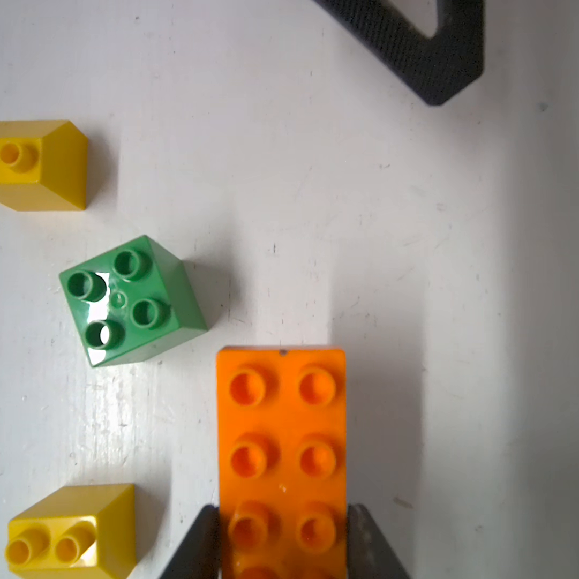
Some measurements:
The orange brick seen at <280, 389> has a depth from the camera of 8 cm.
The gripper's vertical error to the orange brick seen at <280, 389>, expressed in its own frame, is 4 cm up.
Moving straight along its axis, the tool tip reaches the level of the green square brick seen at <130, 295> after 5 cm.
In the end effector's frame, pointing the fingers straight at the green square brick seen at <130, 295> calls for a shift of 5 cm left and 4 cm up.
